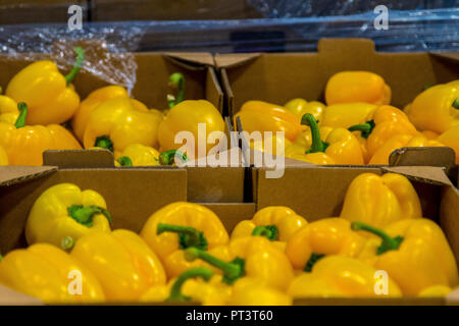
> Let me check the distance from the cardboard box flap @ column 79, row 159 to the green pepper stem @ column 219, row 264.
0.235 metres
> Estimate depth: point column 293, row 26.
1.433 metres
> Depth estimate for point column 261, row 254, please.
0.848 metres
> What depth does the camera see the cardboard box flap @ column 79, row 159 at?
0.980 metres
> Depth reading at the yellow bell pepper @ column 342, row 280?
0.802 metres
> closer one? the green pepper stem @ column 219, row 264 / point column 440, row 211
The green pepper stem @ column 219, row 264
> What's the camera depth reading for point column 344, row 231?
0.880 metres
